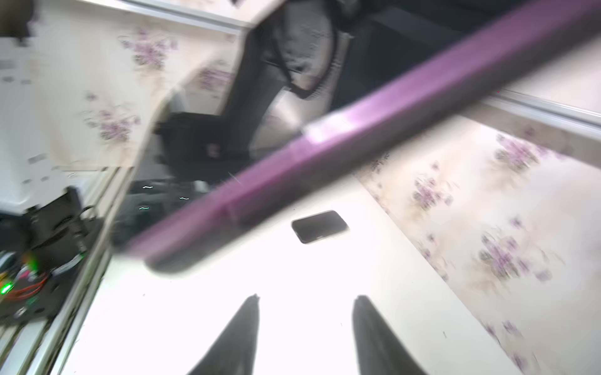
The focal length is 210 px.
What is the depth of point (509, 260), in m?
0.438
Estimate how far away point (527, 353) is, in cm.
40.3
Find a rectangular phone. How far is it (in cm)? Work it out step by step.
Pixel: (324, 224)
Edges: (315, 214), (323, 237)
Span in the image = sqrt((323 - 315)^2 + (237 - 214)^2) = 24 px
Actual span ≈ 6.7 cm
Depth = focal length * actual span / span in the image = 210 * 6.7 / 24 = 58.6 cm
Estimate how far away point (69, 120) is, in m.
0.522
